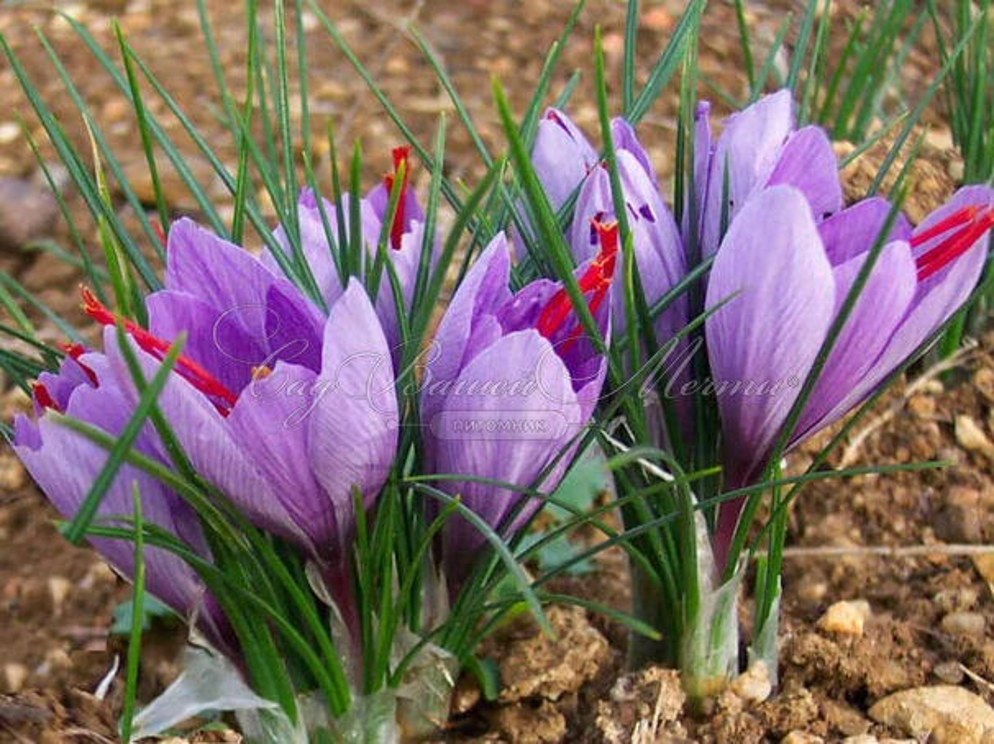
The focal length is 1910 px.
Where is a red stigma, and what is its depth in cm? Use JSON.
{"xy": [159, 351], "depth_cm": 27.6}
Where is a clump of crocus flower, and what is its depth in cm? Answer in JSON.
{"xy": [325, 417], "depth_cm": 27.9}
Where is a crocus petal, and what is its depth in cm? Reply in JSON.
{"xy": [765, 322], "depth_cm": 29.1}
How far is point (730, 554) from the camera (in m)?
0.330
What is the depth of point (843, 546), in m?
0.408
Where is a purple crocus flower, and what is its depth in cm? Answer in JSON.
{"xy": [269, 390], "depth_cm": 27.5}
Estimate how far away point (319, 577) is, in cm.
31.0
